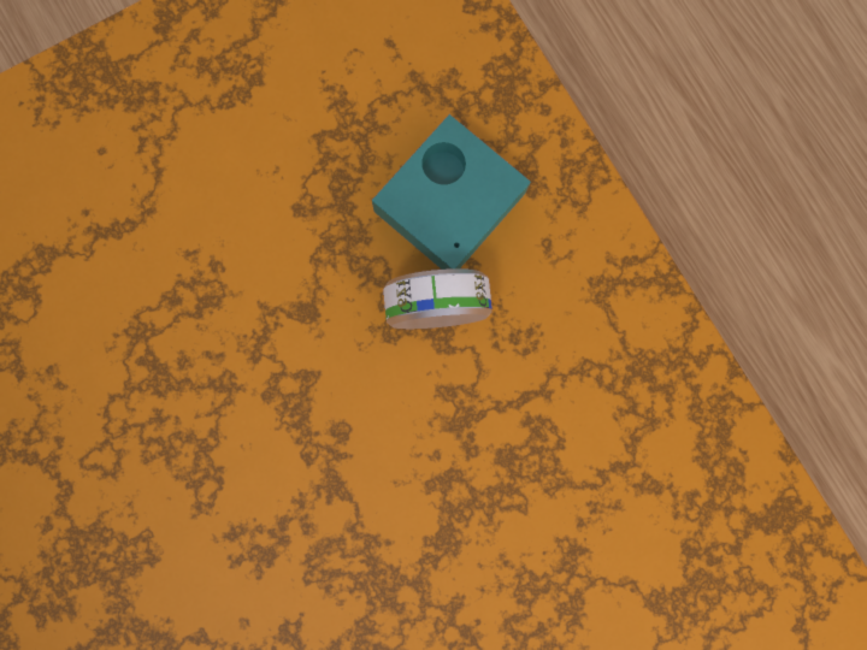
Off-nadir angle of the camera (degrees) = 7
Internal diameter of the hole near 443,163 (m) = 0.037
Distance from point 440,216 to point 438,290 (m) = 0.086
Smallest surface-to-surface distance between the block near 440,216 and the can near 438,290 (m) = 0.007
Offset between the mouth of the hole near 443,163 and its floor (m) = 0.023
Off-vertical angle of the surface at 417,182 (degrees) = 90
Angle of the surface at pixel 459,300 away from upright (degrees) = 69
